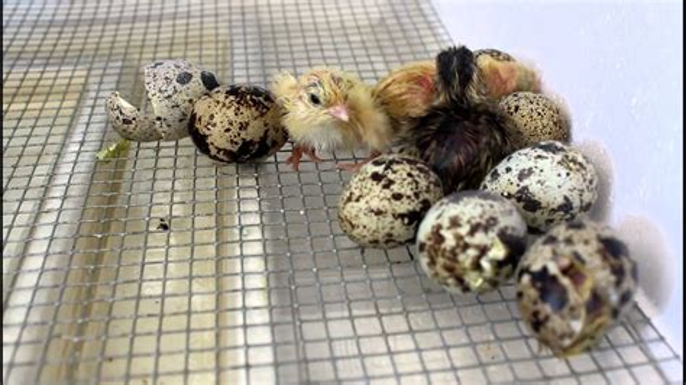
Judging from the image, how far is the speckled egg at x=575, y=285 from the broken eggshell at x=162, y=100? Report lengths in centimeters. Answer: Approximately 14.0 cm
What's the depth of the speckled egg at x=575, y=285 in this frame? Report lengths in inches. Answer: Approximately 9.9 in
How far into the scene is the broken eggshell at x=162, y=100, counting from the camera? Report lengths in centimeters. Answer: Approximately 33.4 cm
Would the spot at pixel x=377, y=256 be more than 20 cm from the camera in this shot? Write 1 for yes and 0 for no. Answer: 1
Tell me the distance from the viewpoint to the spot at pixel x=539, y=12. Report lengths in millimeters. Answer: Approximately 349 mm
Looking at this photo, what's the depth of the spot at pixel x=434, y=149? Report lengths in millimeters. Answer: Approximately 303 mm
